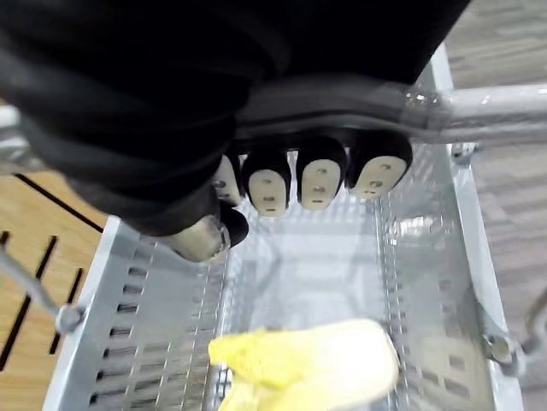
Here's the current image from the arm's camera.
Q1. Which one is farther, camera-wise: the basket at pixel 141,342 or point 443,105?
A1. the basket at pixel 141,342

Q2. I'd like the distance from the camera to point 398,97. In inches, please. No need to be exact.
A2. 3 in

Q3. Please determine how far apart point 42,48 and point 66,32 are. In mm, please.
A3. 6 mm

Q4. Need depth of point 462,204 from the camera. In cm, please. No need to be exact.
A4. 14 cm

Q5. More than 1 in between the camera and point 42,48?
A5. yep

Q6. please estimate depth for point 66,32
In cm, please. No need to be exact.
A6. 4 cm

